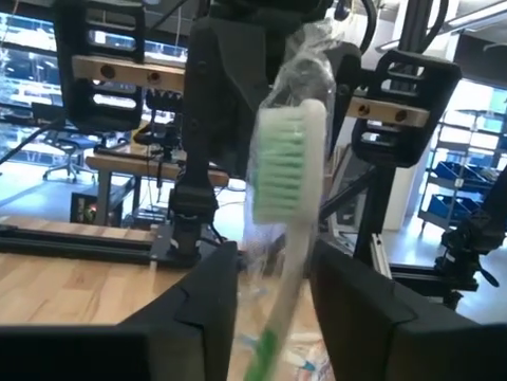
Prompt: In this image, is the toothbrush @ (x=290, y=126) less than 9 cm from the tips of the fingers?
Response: yes

